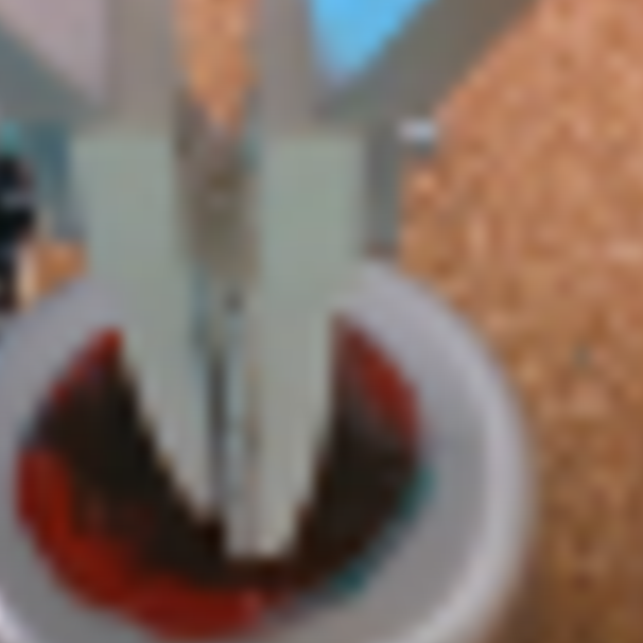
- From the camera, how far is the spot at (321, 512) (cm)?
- 19 centimeters.
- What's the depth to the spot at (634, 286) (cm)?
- 25 centimeters.
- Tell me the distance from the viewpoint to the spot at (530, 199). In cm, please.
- Approximately 26 centimeters.
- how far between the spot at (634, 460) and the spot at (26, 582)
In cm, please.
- It comes to 9 centimeters.
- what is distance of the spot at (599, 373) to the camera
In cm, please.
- Depth: 25 centimeters.
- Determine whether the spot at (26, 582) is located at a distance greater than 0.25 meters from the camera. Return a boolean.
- false
